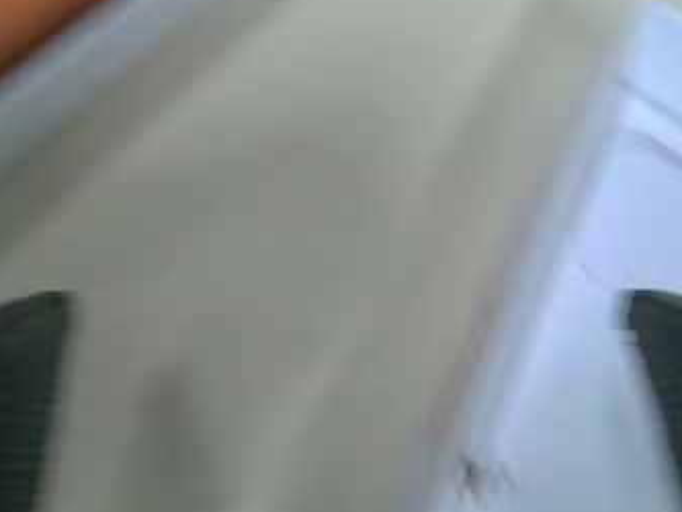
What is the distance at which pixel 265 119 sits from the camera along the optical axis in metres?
0.159

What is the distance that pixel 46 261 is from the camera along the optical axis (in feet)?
0.424

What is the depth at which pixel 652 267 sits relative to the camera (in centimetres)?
17.4

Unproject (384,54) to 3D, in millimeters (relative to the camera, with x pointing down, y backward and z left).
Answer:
(-44, -176, -9)

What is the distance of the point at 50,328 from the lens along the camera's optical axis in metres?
0.090

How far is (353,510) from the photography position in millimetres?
131

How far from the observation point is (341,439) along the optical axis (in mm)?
136

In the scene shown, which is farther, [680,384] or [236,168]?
[236,168]

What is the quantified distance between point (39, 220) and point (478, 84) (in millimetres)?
100

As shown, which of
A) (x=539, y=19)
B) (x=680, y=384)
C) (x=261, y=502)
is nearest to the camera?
(x=680, y=384)

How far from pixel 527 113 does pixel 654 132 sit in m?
0.031

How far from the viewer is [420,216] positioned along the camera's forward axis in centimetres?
16.2

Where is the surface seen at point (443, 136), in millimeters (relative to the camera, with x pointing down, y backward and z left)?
(-25, -172, -21)

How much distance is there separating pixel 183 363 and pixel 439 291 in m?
0.051

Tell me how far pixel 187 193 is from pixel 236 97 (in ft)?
0.081

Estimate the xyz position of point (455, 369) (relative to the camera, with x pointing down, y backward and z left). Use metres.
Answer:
(0.020, -0.147, -0.020)

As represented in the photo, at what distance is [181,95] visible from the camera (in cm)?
15.4

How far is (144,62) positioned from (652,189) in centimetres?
11.3

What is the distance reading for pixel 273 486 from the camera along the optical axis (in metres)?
0.129

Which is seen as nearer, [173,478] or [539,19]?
[173,478]

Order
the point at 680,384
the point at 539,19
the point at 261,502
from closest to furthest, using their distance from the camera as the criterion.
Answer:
the point at 680,384 → the point at 261,502 → the point at 539,19

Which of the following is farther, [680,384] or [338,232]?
[338,232]

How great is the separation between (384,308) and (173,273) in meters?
0.039
